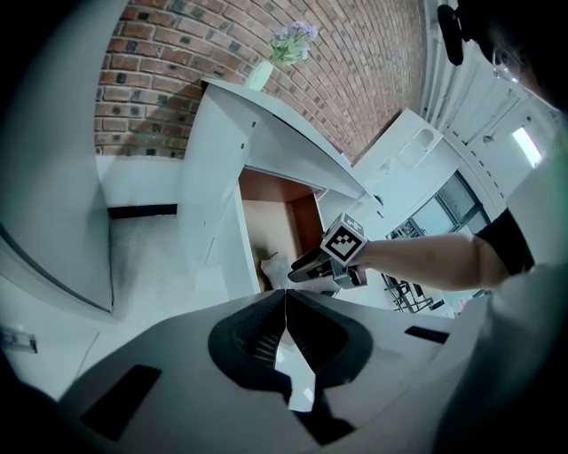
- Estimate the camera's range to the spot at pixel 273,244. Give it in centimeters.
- 39.8 centimeters
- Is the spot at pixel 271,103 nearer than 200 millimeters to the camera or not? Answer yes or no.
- yes
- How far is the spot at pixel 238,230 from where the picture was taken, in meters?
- 0.215 meters
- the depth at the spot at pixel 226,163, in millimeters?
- 194 millimeters
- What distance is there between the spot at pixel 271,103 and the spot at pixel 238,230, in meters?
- 0.180 meters
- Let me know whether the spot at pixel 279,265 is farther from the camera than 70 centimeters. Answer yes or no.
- no
